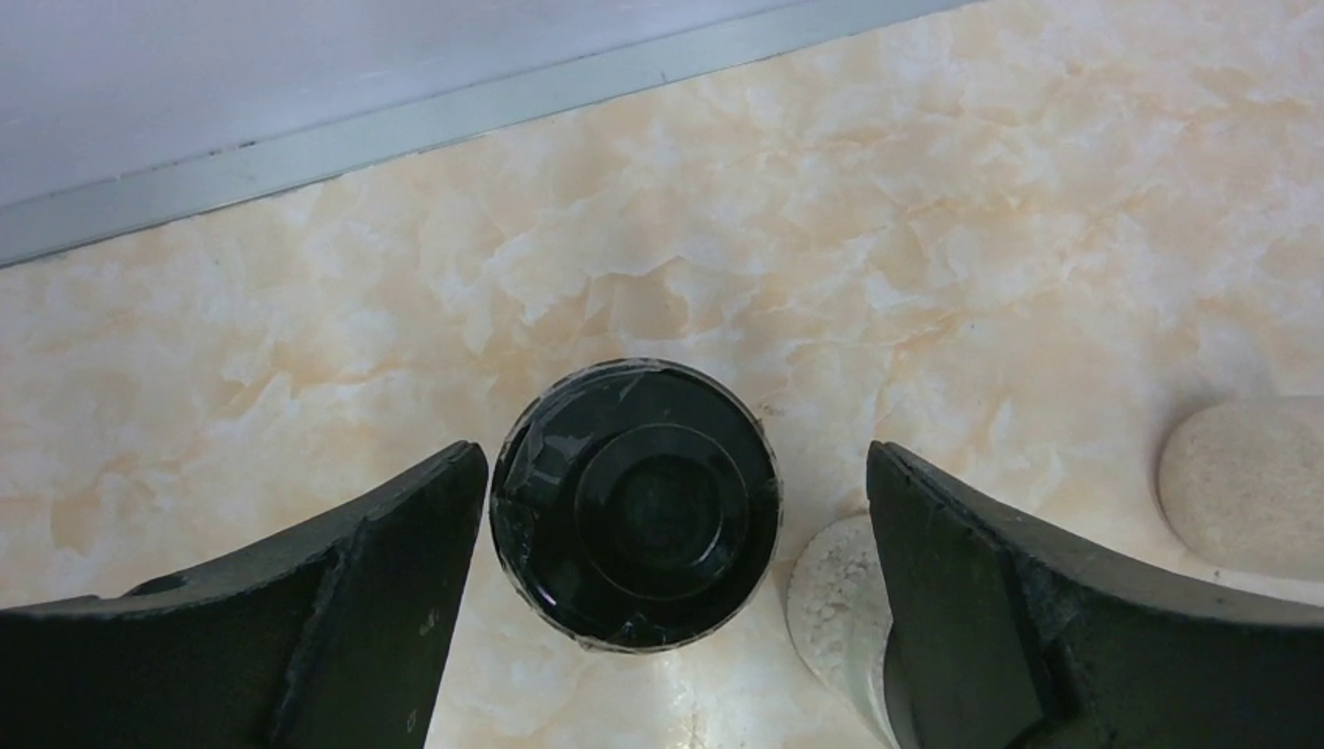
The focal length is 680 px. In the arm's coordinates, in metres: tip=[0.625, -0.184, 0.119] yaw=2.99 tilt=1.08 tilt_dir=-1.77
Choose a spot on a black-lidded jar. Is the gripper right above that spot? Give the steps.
Black-lidded jar: at (636, 487)
Spot straight below the gripper: (673, 462)
Offset right in the picture ≈ -0.009 m
Offset up in the picture ≈ -0.007 m
Picture right, in the arm's axes = (cos(yaw), sin(yaw)) = (cos(2.99), sin(2.99)) = (-0.989, 0.151)
Picture up, in the arm's axes = (-sin(yaw), cos(yaw)) = (-0.151, -0.989)
Move = offset right × picture right + offset up × picture up = -0.009 × (-0.989, 0.151) + (-0.007) × (-0.151, -0.989) = (0.010, 0.006) m
Target = tip + move = (0.625, -0.184) + (0.010, 0.006) = (0.635, -0.178) m
Distance to move = √(0.010² + 0.006²) = 0.012 m
Lined up (within 0.02 m)? 0.012 < 0.02, so yes
